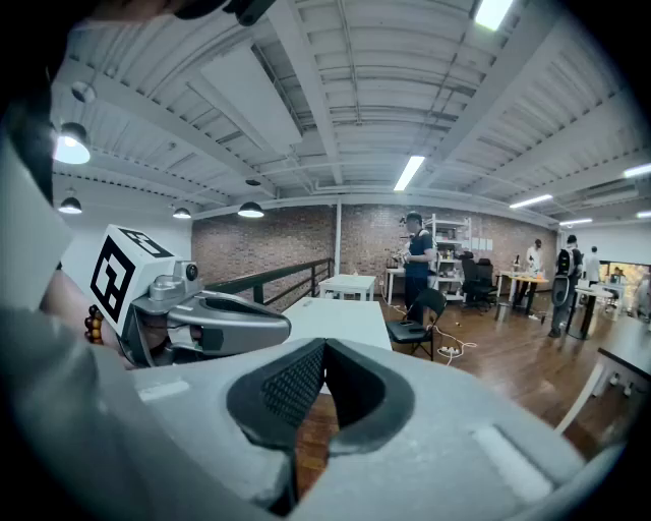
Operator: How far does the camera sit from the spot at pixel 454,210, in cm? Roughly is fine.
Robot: 323 cm
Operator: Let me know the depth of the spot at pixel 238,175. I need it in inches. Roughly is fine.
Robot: 106 in
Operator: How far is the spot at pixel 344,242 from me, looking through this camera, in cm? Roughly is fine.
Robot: 387 cm
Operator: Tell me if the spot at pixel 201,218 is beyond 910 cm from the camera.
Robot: No
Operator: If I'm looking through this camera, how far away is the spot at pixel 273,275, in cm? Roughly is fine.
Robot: 121 cm
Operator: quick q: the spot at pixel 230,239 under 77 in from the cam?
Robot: No
